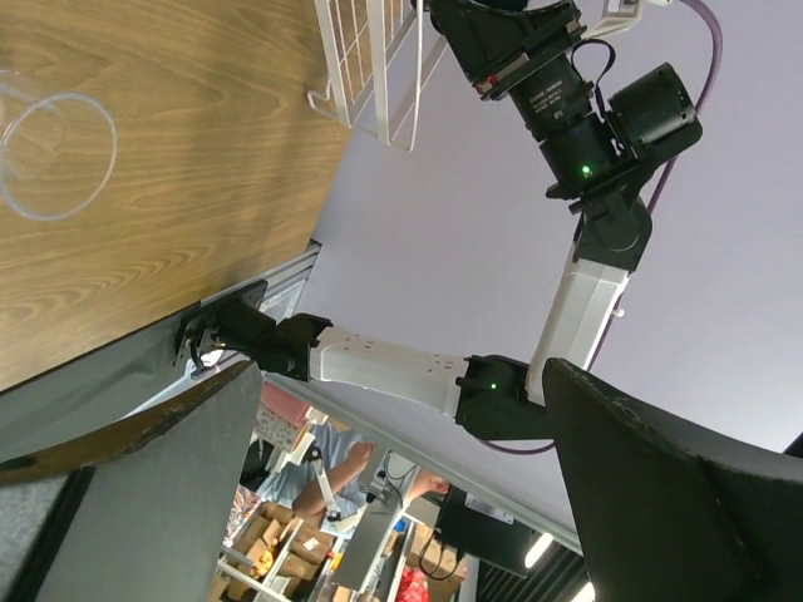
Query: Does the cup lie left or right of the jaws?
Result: Left, I think.
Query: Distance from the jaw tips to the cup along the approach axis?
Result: Around 19.3cm to go.
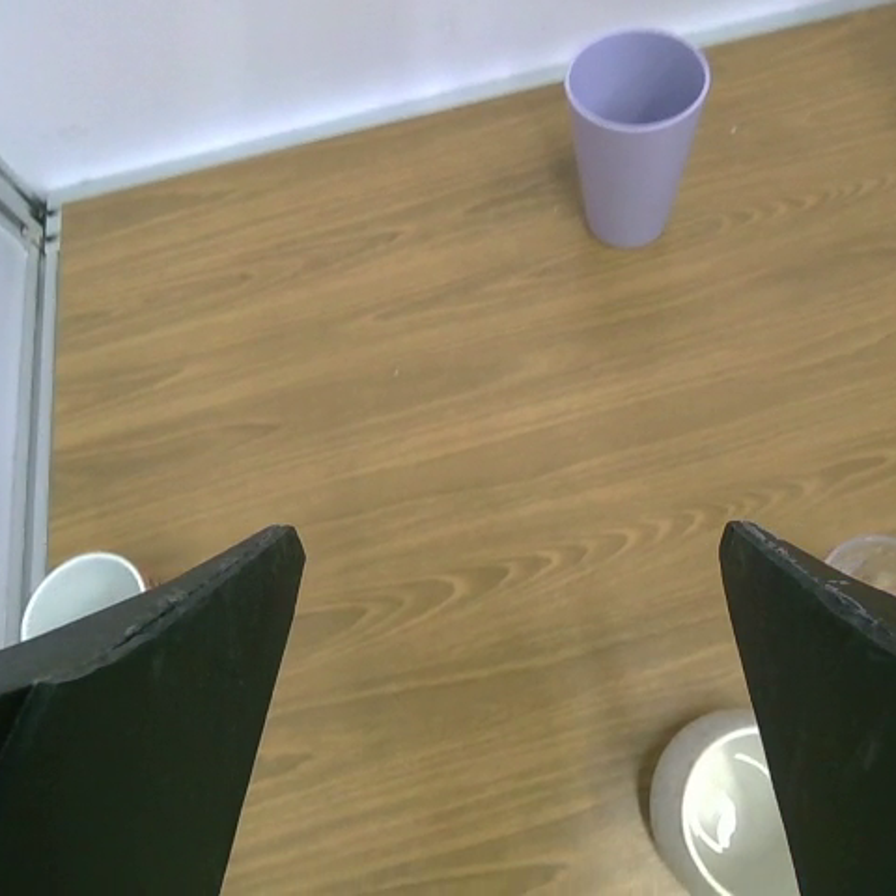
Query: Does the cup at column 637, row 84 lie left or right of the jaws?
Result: Right, I think.
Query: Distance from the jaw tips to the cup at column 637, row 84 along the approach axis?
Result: Around 41.4cm to go.
